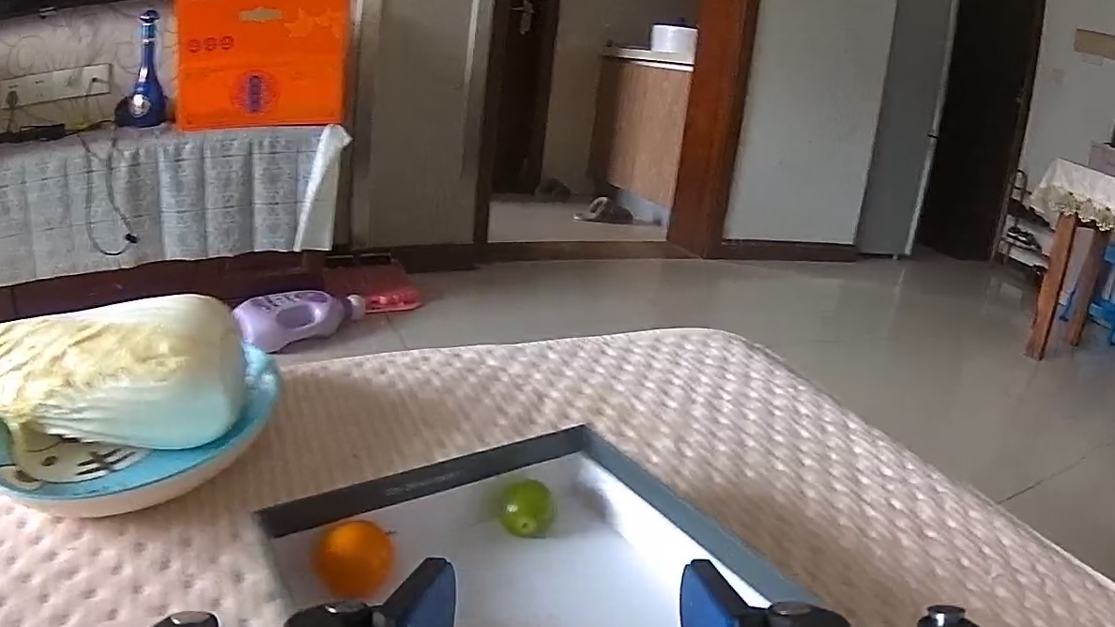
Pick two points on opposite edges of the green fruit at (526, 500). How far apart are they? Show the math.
Physical span ≈ 2.9 cm
Edge pixels: (526, 478), (526, 538)
Span in pixels = 538 - 478 = 60 px
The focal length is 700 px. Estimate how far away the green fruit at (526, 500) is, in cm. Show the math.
Depth = focal length · physical span / span in pixels = 700 · 2.9 / 60 = 33.8 cm
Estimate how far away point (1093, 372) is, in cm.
231.0
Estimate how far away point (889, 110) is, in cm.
270.9
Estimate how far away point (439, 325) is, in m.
1.822
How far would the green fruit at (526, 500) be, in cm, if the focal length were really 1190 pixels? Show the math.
Depth = focal length · physical span / span in pixels = 1190 · 2.9 / 60 = 57.5 cm
